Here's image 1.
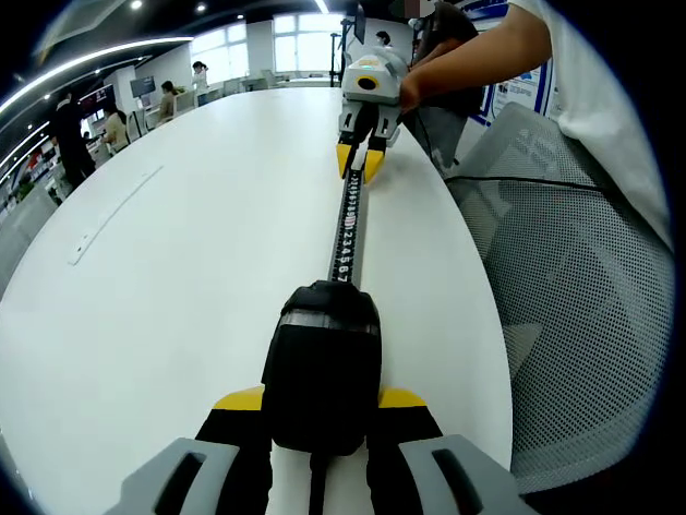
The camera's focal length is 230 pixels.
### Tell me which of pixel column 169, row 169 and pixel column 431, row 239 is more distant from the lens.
pixel column 169, row 169

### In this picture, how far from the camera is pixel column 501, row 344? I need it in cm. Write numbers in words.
sixteen centimetres

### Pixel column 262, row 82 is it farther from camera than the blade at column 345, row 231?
yes

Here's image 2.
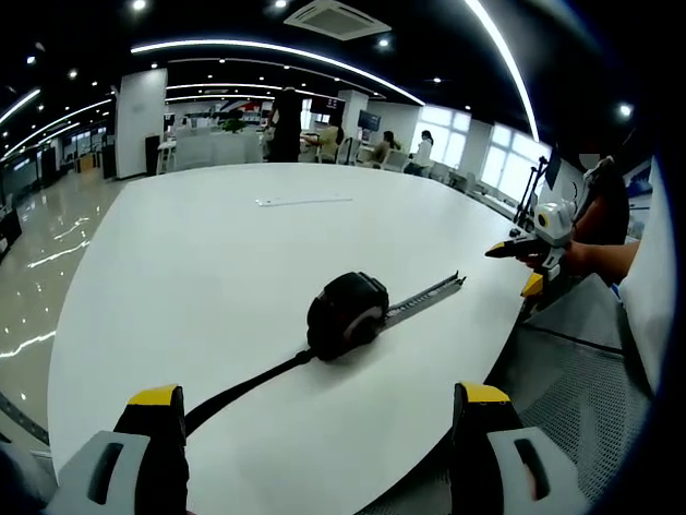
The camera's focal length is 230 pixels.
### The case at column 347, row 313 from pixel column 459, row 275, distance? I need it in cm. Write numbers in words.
thirty-three centimetres

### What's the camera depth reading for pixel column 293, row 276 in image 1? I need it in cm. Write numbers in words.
twenty centimetres

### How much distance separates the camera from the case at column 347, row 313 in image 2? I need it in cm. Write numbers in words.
twenty-one centimetres

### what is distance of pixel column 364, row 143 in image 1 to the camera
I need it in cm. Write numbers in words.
forty-three centimetres

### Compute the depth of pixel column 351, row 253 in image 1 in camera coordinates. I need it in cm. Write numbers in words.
twenty-two centimetres

